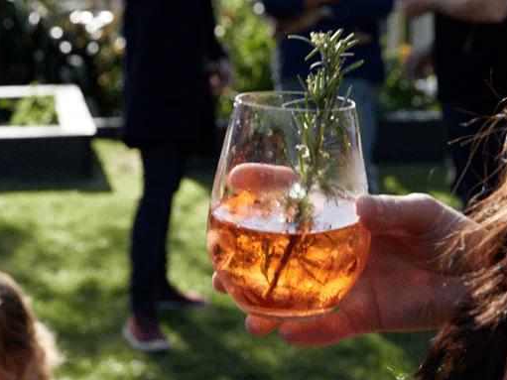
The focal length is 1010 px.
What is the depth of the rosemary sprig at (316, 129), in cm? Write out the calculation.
Edges: (319, 32), (308, 232)
Physical size ≈ 23.7 cm
Apparent size = √((319 - 308)² + (232 - 32)²) = 200 px
Distance from the camera = focal length · physical size / apparent size = 1010 · 23.7 / 200 = 119.7 cm
